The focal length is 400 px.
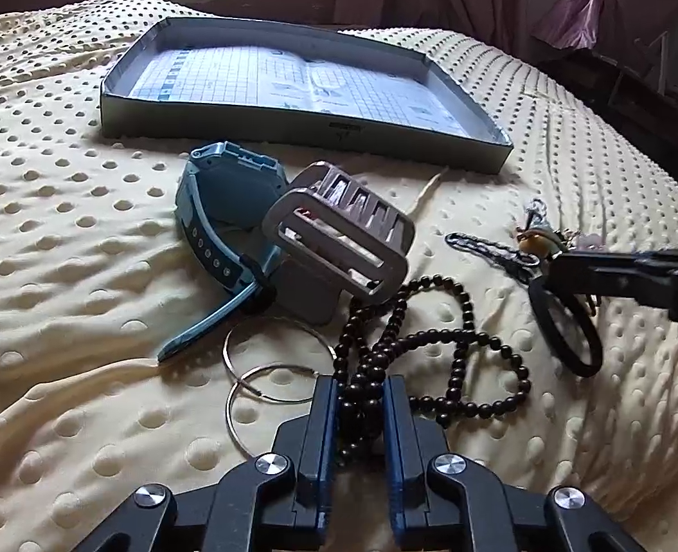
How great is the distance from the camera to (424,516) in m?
0.065

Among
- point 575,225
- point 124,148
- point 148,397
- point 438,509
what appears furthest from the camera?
point 575,225

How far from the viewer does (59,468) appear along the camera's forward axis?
0.287 ft

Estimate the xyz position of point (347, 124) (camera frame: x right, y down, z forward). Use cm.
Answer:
(0.5, -10.9, 26.9)

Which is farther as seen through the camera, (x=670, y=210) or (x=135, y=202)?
(x=670, y=210)

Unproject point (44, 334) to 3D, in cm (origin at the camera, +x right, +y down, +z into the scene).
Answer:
(-10.4, 2.0, 10.9)

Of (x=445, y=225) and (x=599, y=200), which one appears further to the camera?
(x=599, y=200)

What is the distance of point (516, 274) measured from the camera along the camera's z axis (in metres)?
0.193

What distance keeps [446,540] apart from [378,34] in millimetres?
621

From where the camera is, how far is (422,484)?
0.074 metres

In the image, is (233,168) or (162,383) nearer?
(162,383)

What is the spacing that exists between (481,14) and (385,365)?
1251 mm

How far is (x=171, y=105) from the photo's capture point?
22.8cm

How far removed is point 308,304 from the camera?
6.57 inches

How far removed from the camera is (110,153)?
0.674 ft

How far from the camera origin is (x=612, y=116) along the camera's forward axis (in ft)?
3.244

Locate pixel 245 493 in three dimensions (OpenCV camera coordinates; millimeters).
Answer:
(-18, 41, 66)

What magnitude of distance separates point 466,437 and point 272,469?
0.081m

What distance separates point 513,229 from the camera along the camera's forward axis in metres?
0.232

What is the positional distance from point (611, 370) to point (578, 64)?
4.267 feet

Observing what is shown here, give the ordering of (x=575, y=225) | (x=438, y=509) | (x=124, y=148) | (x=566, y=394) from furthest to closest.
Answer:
(x=575, y=225)
(x=124, y=148)
(x=566, y=394)
(x=438, y=509)

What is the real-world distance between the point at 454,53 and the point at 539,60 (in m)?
0.918

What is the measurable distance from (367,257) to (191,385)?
82 mm
